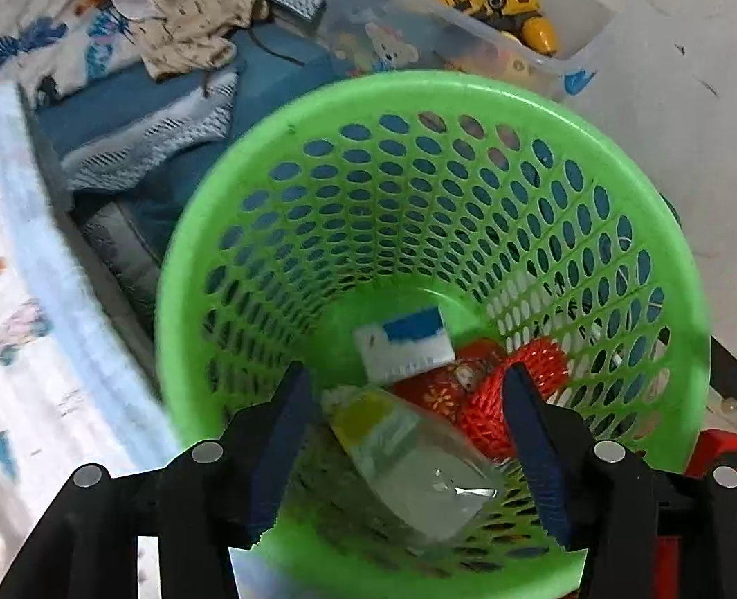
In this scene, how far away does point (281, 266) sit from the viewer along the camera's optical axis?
27.4cm

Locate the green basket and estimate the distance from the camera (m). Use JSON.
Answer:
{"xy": [433, 97], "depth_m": 0.217}

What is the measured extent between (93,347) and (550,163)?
27.4 cm

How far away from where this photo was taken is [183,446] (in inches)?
5.98

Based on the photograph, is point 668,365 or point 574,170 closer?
point 668,365

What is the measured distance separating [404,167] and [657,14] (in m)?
0.605

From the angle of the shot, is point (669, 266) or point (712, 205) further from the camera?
point (712, 205)

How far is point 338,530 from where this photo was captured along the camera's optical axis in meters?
0.177

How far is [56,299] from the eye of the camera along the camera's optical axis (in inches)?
7.38

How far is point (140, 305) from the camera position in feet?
1.628

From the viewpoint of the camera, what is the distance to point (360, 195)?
28.2cm

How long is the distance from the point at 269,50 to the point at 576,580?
0.885m

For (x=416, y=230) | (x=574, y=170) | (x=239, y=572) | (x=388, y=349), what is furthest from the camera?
(x=416, y=230)

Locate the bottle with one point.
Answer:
(416, 461)

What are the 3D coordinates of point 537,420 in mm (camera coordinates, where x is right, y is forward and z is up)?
(37, 89, -28)

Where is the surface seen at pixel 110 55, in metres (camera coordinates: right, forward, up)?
(-0.535, 0.638, 0.469)

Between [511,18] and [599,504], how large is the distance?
2.275 feet

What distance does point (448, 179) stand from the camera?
0.912 feet

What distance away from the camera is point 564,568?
0.140 m
